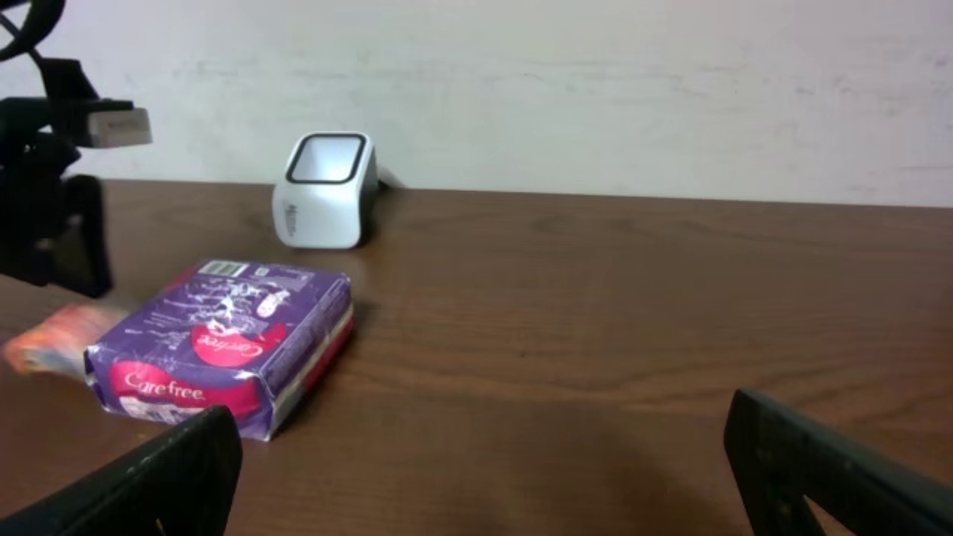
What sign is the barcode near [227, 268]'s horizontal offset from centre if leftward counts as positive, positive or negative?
positive
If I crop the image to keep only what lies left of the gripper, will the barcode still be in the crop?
yes
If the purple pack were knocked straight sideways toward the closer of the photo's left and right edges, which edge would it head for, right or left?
left
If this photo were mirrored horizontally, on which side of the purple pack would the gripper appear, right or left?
left
